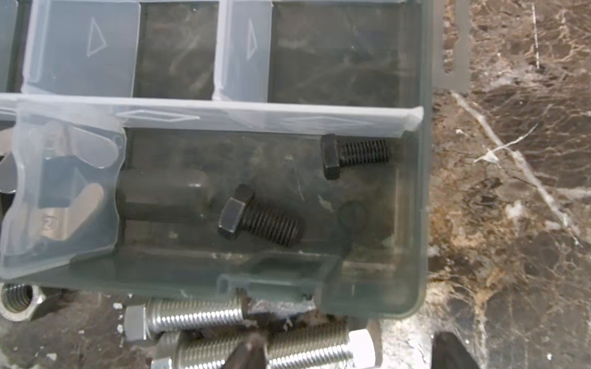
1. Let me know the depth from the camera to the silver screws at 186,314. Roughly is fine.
172 mm.
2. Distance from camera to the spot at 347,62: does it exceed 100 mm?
Yes.
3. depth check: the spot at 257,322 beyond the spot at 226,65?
Yes.
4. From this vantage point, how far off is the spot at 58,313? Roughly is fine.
207 mm.
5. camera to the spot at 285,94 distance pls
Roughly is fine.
180 mm.
